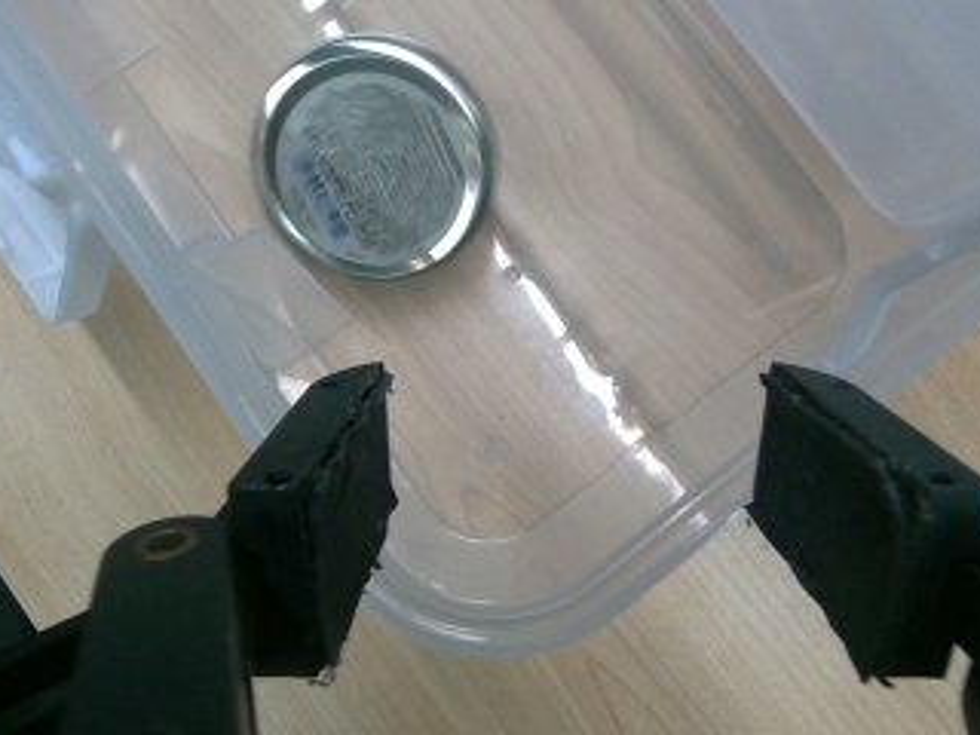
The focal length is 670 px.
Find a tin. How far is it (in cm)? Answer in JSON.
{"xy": [378, 157], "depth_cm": 23.0}
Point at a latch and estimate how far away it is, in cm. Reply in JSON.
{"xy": [38, 258], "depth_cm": 16.6}
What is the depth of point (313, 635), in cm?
7.2
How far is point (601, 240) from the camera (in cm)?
23.1
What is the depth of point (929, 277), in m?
0.232
